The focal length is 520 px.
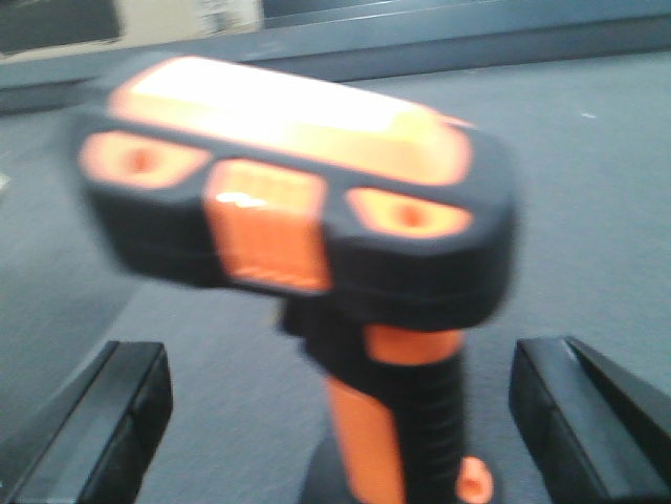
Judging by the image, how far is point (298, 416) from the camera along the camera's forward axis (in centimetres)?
26.3

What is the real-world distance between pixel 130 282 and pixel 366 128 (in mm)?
316

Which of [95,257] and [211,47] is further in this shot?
[211,47]

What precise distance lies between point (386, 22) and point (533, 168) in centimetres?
31.5

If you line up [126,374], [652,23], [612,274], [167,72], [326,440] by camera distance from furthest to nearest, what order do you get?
[652,23] > [612,274] > [326,440] > [167,72] > [126,374]

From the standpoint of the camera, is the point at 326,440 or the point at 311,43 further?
the point at 311,43

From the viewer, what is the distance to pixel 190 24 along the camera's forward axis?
30.18 inches

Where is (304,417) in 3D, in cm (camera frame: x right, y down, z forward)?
(-1.4, 9.1, 26.2)

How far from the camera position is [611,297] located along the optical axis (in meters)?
0.298

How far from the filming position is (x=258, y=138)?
0.378 feet

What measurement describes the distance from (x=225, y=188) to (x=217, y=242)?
0.012 metres

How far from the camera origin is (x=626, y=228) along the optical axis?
1.144 feet

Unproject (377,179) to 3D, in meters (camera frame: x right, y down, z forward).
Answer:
(0.010, -0.012, 0.112)

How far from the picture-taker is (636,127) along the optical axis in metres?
0.468

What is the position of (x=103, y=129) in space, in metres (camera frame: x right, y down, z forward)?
(-0.049, -0.023, 0.113)

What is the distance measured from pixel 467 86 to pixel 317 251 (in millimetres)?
564

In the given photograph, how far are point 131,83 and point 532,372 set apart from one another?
0.107 metres

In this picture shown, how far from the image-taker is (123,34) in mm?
755

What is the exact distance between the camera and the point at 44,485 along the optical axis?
7.1 centimetres

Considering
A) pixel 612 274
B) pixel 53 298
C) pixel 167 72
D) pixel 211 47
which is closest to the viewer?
pixel 167 72

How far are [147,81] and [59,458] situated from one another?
8.4 cm

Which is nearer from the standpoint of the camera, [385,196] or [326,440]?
[385,196]

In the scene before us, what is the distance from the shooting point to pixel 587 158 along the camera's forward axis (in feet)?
1.430
